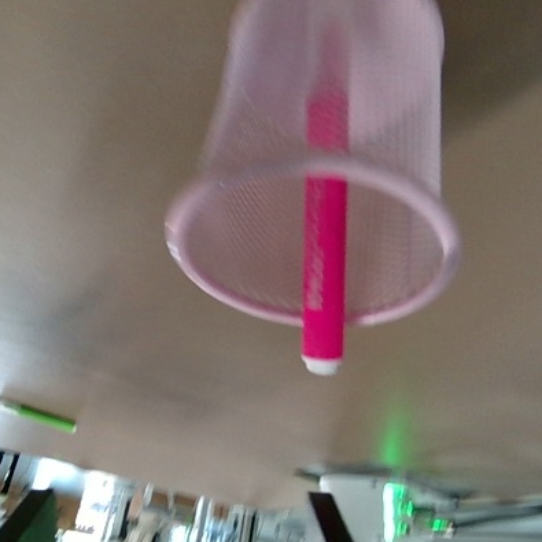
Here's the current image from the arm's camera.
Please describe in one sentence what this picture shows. The picture, which appears upside down, shows a bright pink pen in a pale pink mesh holder on a brownish surface, with a green object to one side and a blurred, cluttered room in the background.
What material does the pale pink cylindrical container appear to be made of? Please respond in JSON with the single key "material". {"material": "metal mesh"}
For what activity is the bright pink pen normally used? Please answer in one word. Writing
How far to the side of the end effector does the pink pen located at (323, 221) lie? 0.039m to the right
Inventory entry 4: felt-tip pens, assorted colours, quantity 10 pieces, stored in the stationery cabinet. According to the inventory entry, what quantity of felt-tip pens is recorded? 10 pieces
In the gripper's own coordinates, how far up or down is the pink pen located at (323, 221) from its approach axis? 0.088m up
